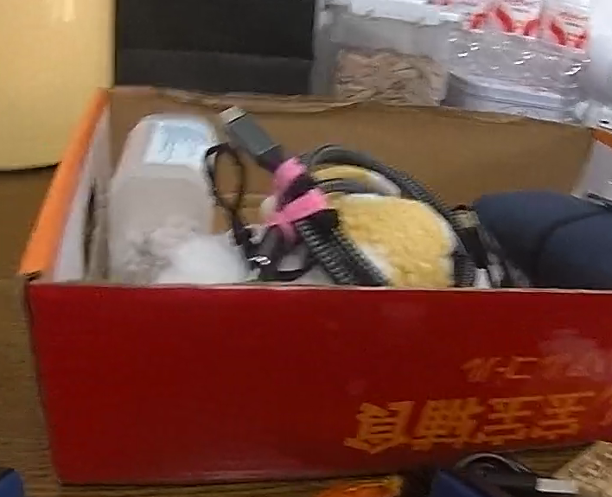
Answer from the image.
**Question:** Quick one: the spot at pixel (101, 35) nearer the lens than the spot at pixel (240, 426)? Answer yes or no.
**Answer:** no

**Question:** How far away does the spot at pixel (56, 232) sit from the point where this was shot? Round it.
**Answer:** 0.17 m

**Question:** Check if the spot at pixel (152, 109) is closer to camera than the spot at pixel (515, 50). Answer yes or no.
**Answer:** yes

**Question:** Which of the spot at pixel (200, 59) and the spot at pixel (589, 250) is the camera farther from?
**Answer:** the spot at pixel (200, 59)

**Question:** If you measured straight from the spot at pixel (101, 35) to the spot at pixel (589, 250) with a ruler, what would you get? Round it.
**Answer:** 0.35 m

